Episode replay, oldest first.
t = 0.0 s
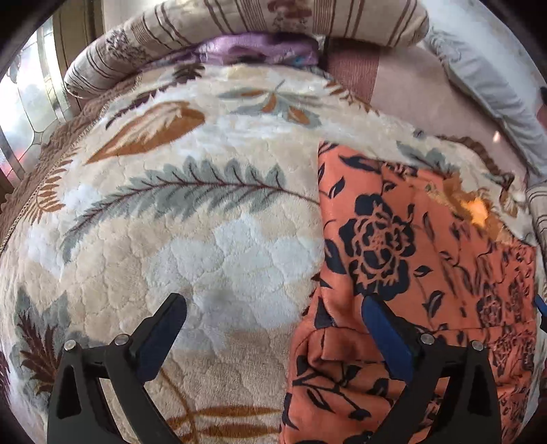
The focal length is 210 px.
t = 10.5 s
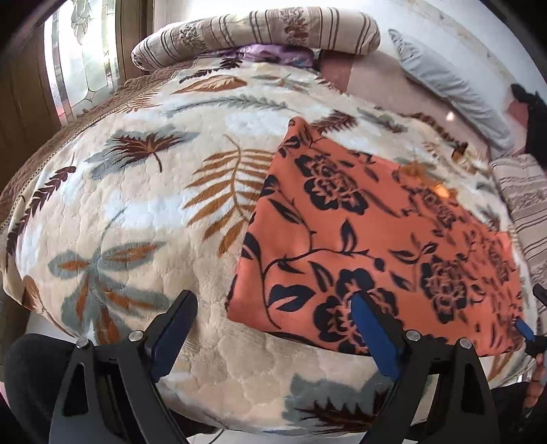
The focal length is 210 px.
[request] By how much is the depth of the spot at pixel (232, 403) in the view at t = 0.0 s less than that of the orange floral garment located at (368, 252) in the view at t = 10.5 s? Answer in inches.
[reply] 2.5
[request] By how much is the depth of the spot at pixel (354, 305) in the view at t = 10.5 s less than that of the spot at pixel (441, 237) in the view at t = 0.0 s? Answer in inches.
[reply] 2.0
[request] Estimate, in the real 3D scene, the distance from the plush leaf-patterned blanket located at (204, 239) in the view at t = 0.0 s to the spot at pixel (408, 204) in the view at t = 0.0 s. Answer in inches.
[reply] 6.9
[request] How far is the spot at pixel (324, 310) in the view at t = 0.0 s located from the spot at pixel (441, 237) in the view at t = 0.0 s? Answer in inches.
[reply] 5.6
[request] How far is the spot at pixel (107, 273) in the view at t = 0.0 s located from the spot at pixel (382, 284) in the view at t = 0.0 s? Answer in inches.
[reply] 7.8
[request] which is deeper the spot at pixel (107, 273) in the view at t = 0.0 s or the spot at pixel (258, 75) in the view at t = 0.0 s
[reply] spot at pixel (258, 75) in the view at t = 0.0 s
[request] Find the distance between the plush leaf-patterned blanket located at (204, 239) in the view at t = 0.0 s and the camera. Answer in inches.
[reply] 5.7
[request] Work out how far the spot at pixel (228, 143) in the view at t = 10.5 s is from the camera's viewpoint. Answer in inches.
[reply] 9.6
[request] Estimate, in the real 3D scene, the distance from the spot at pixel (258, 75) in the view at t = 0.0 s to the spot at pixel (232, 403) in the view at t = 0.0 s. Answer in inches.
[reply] 16.3
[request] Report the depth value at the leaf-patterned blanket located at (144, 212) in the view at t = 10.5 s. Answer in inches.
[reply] 6.5
